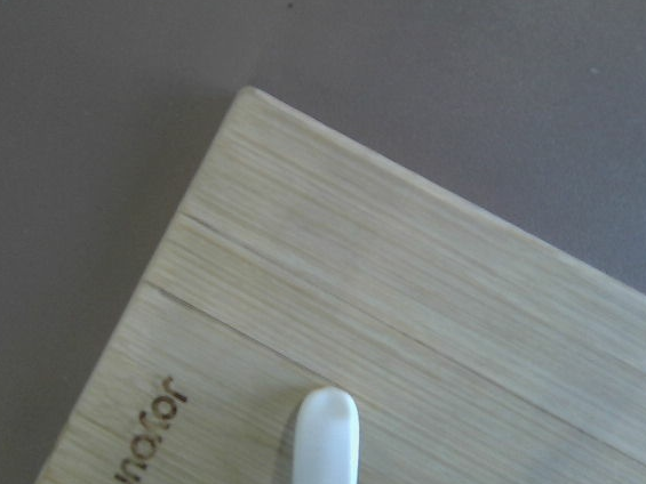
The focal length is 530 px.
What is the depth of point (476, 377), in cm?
14.9
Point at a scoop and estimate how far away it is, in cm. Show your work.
Pixel: (327, 425)
Edges: (294, 454), (358, 456)
Size in the image = √((358 - 294)² + (456 - 454)²) = 64 px
Actual size ≈ 1.7 cm
Depth = focal length × actual size / size in the image = 530 × 1.7 / 64 = 14.1 cm
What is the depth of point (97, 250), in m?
0.169
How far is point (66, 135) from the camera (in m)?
0.168
